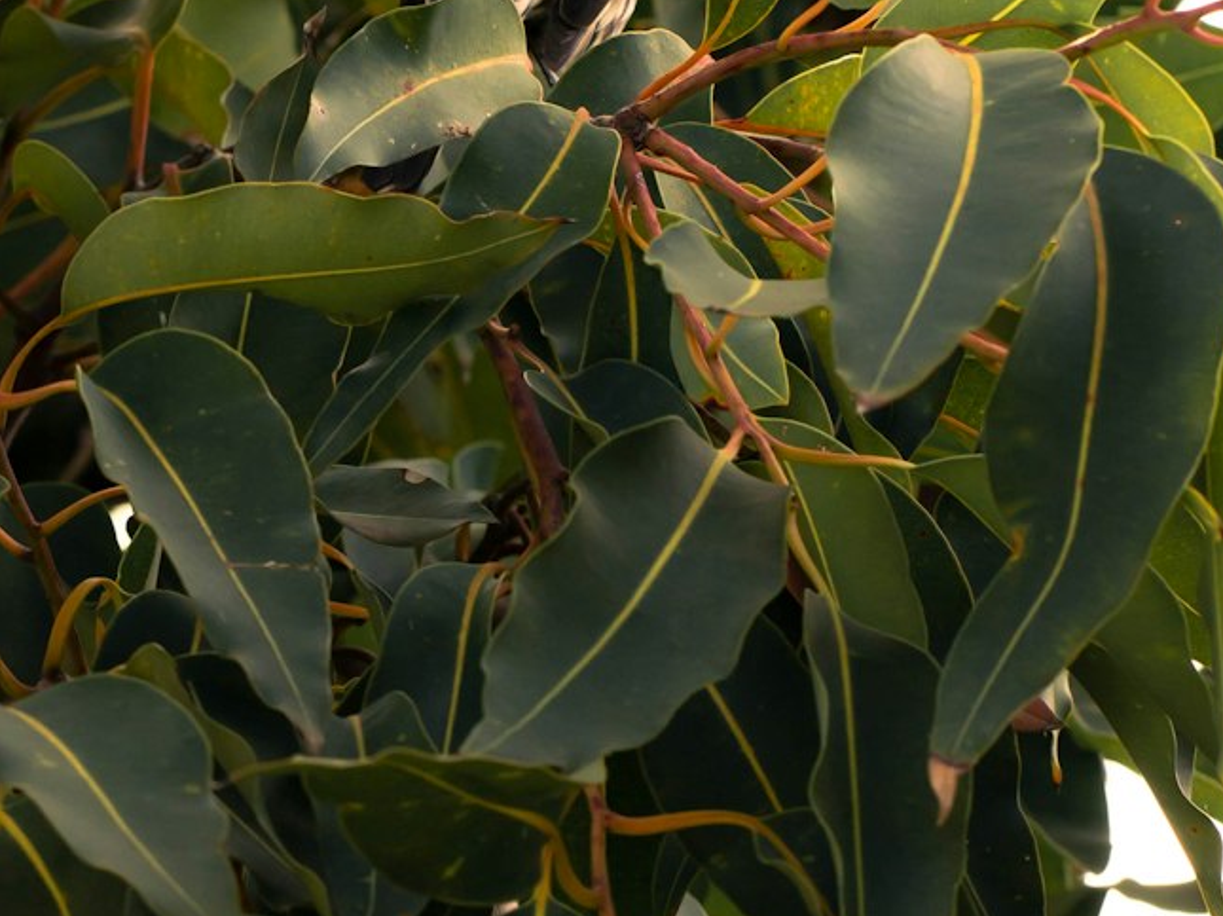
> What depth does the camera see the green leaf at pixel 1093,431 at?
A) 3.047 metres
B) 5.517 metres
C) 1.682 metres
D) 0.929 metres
D
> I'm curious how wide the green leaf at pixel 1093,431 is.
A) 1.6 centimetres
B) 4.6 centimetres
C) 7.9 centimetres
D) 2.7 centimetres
B
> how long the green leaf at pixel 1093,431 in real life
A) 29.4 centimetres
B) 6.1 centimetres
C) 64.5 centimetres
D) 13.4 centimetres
D
